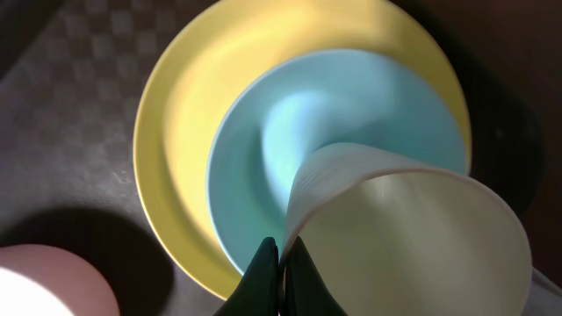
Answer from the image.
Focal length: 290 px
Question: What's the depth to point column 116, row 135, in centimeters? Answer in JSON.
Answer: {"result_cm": 17}

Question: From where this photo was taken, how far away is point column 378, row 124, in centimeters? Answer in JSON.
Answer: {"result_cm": 17}

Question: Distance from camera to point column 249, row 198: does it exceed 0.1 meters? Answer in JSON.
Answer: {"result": true}

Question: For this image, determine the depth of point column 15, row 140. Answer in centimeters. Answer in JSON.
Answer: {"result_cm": 16}

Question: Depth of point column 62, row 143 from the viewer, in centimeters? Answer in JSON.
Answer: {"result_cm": 17}

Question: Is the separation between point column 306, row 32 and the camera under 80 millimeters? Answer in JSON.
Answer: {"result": false}

